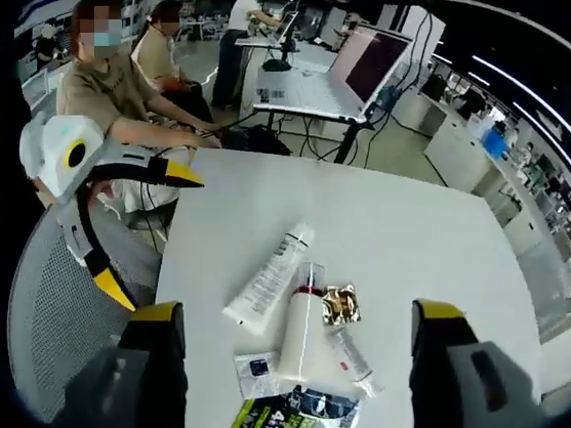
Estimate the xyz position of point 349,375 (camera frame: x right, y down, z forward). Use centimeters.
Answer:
(8.3, 22.4, 22.7)

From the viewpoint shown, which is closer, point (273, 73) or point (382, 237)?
point (382, 237)

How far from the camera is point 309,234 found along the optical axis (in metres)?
0.35

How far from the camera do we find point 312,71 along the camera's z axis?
647mm

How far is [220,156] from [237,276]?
0.931 ft

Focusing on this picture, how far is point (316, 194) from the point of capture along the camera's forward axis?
44.8cm

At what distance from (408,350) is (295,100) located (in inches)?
21.73

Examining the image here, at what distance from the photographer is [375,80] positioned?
15.26 inches

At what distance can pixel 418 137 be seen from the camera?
2.95m

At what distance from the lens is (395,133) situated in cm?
272.8

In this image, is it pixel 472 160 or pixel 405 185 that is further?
pixel 472 160

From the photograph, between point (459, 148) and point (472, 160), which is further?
point (459, 148)

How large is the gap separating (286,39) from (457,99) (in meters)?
3.53

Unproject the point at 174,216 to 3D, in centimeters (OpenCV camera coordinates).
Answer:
(-19.4, 0.5, 34.3)

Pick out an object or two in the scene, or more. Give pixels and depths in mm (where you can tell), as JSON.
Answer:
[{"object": "monitor", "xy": [369, 60], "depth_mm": 411}, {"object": "long white tube", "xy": [269, 275], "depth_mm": 294}, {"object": "grey mesh chair", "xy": [55, 311]}, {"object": "small sachet", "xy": [255, 372], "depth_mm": 221}, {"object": "red band", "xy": [308, 291]}, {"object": "thin small tube", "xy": [353, 361], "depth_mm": 227}]

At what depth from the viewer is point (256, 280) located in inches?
11.41

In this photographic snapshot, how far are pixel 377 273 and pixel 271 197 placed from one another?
0.25 m

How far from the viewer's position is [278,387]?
8.33 inches
